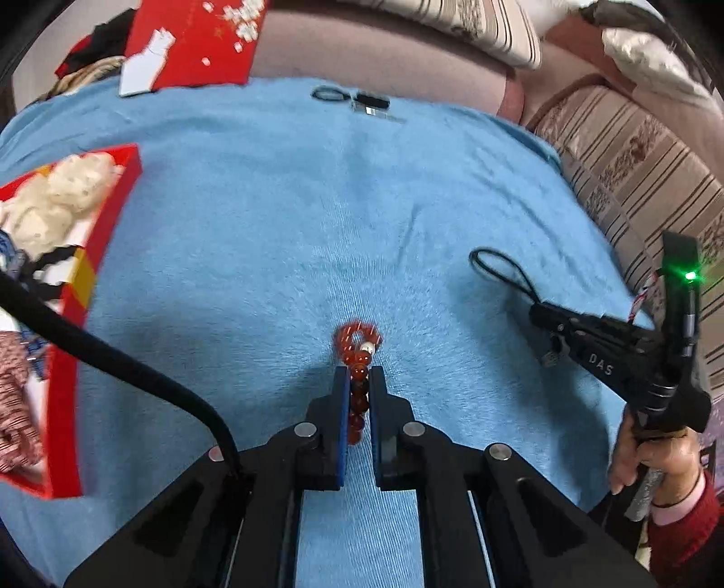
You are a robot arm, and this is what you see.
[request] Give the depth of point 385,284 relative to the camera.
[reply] around 18.8 centimetres
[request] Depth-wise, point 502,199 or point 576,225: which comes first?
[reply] point 502,199
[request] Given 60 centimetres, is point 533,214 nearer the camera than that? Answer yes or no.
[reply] yes
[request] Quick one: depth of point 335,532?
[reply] around 10.2 centimetres
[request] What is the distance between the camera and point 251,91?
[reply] around 29.6 centimetres
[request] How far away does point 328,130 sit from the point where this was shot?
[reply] around 26.5 centimetres
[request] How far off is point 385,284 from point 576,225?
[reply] around 41.1 centimetres
